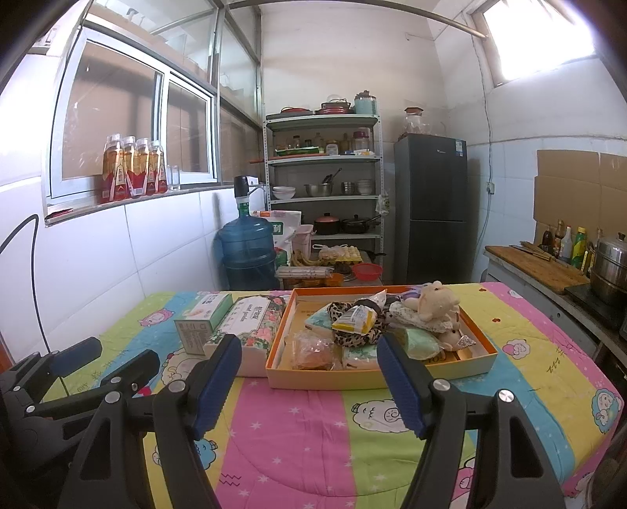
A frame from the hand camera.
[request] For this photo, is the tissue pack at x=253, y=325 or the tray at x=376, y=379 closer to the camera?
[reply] The tray.
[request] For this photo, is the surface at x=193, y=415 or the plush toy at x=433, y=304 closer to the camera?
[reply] The surface at x=193, y=415.
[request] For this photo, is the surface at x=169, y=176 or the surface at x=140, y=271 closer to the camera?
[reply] The surface at x=140, y=271.
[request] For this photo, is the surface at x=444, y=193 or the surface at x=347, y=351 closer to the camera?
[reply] The surface at x=347, y=351.
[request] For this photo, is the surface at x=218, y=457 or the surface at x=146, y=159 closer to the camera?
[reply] The surface at x=218, y=457.
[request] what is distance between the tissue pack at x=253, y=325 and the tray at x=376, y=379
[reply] Approximately 0.169 m.
